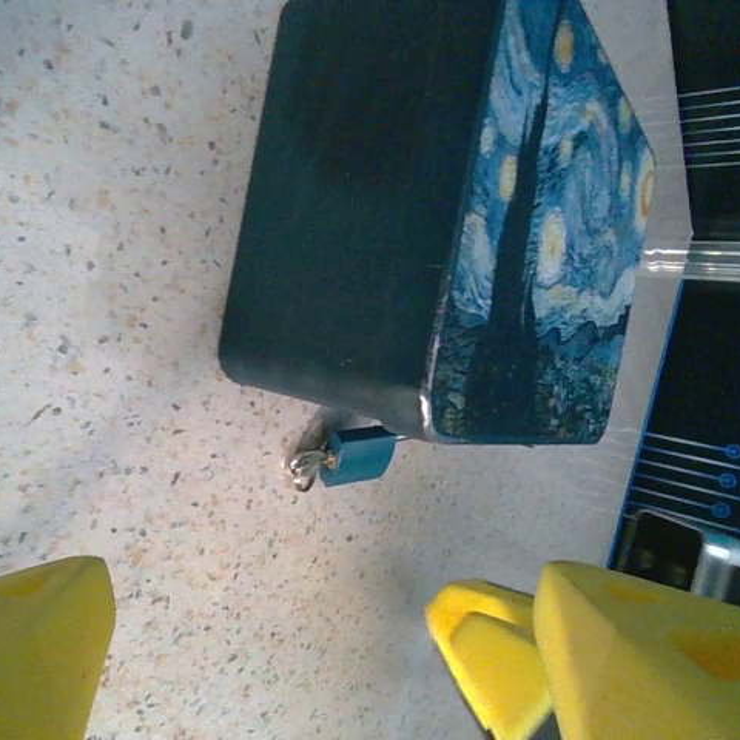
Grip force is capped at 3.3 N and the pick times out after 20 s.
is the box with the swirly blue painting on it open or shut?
shut
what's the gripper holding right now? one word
nothing
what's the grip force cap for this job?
3.3 N
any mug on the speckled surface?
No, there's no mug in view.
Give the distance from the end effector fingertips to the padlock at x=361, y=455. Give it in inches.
5.3 inches
